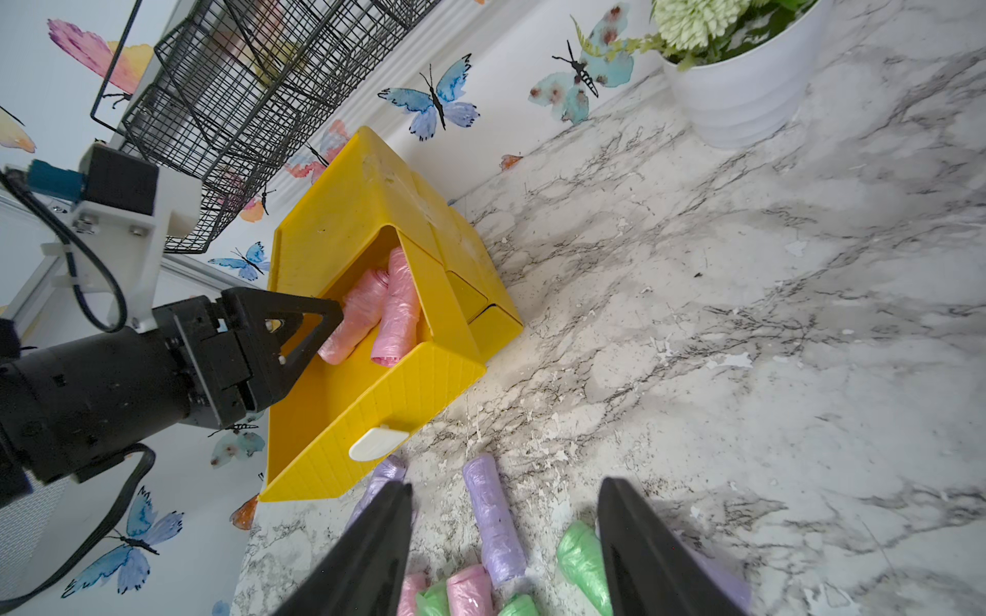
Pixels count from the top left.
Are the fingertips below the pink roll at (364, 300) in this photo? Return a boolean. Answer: true
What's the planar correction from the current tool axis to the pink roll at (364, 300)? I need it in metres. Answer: 0.127 metres to the left, then 0.055 metres down
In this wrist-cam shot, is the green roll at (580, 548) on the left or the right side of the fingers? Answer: right
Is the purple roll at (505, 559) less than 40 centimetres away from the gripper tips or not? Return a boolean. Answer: true
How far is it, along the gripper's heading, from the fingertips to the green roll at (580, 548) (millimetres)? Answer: approximately 109 millimetres
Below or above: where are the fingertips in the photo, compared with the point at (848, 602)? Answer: above
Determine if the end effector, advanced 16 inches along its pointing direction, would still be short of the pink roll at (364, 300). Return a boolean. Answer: false
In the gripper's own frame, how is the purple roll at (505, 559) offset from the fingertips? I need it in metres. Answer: 0.007 metres to the right, then 0.247 metres down, then 0.124 metres forward
